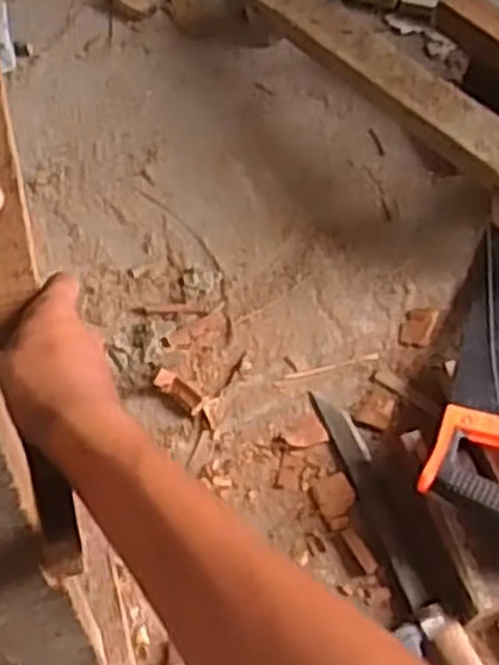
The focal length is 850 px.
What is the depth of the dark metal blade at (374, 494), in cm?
81.1
